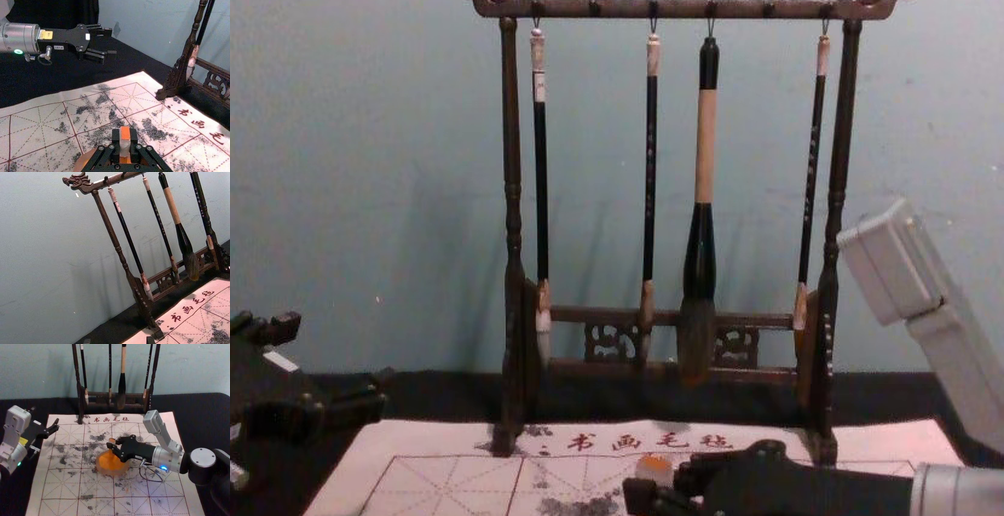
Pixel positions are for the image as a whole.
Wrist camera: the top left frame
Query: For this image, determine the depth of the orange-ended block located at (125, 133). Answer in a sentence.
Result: The camera sees the orange-ended block located at (125, 133) at a depth of 146 mm.
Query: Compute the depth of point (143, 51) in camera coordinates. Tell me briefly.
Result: Judging by eye, point (143, 51) is 596 mm from the camera.
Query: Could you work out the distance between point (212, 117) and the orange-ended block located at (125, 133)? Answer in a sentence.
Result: distance from point (212, 117) to the orange-ended block located at (125, 133) is roughly 243 mm
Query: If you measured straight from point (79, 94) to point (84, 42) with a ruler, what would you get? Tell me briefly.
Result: The estimated distance from point (84, 42) to point (79, 94) is 129 mm.
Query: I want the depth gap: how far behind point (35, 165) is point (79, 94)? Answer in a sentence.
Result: Point (79, 94) is farther from the camera than point (35, 165) by 145 mm.
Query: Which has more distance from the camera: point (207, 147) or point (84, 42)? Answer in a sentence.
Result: From the camera's viewpoint, the farther of point (84, 42) and point (207, 147) is point (84, 42).
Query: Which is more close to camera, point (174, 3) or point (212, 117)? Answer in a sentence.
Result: For point (174, 3) versus point (212, 117), closer to the camera is point (212, 117).
